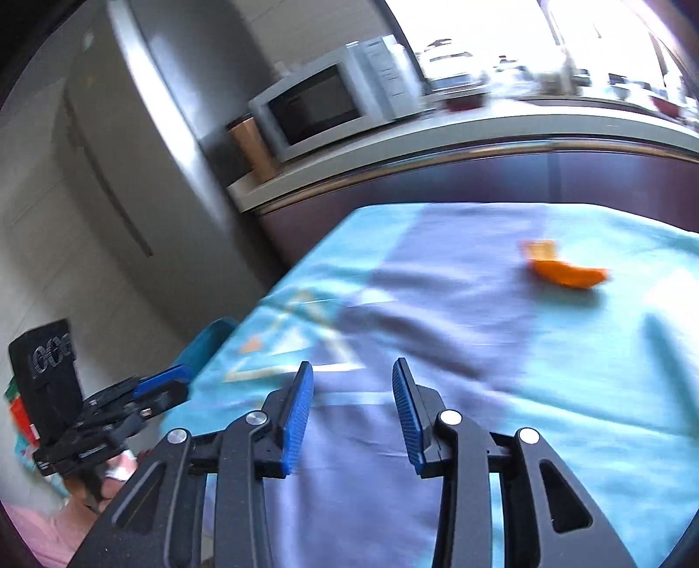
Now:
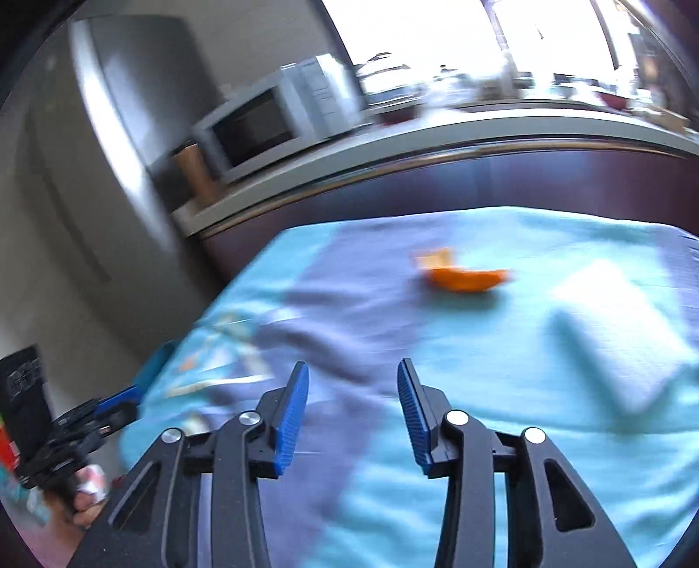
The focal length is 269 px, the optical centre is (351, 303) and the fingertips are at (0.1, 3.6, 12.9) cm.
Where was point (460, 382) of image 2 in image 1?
[569, 379]
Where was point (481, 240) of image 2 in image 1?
[573, 235]
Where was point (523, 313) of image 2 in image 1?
[622, 313]
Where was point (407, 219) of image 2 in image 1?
[496, 206]
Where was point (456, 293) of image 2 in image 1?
[562, 287]
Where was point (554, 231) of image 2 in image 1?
[636, 235]
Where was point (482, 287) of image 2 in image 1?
[586, 284]
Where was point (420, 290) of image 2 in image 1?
[526, 281]
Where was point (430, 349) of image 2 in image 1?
[540, 344]
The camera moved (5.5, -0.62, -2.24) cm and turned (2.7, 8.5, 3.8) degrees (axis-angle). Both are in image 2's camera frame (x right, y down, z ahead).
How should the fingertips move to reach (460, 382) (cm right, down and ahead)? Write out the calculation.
In image 1: (569, 379)
Lens distortion: too large to triangulate
Depth ~ 16.8 cm
Right of the camera ~ 7.5 cm
Down from the camera ~ 5.4 cm
Offset = (right, down, depth) - fingertips = (7.5, 5.4, 16.8) - (0.1, 3.6, 12.9) = (7.4, 1.8, 3.9) cm
Between the fingers? no
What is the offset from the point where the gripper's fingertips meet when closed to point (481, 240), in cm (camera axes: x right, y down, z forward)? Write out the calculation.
In image 1: (573, 235)
Lens distortion: too large to triangulate
Depth ~ 25.8 cm
Right of the camera ~ 13.9 cm
Down from the camera ~ -6.8 cm
Offset = (right, down, depth) - fingertips = (13.9, -6.8, 25.8) - (0.1, 3.6, 12.9) = (13.8, -10.4, 12.9) cm
Between the fingers? no
